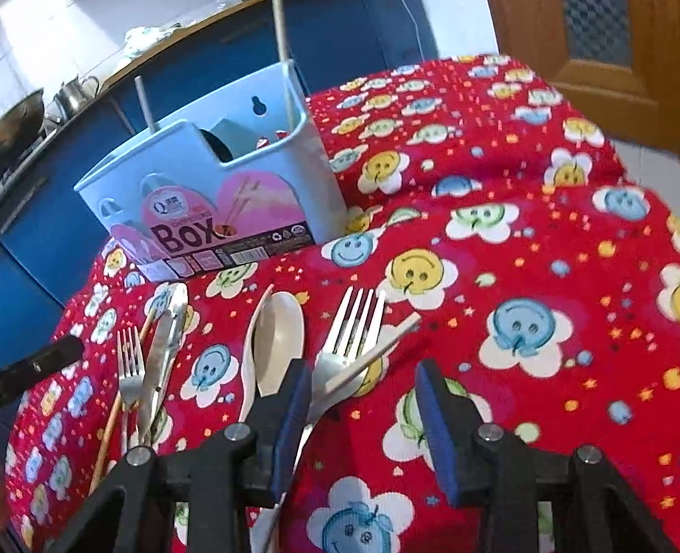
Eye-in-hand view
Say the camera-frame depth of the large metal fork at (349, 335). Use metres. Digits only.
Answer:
0.154
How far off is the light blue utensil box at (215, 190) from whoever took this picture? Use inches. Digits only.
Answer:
7.5
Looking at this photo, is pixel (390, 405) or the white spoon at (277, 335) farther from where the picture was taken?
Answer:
white spoon at (277, 335)
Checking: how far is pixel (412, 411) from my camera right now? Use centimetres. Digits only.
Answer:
12.1
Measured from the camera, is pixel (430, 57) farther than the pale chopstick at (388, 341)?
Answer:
Yes
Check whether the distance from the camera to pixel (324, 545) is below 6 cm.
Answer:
No
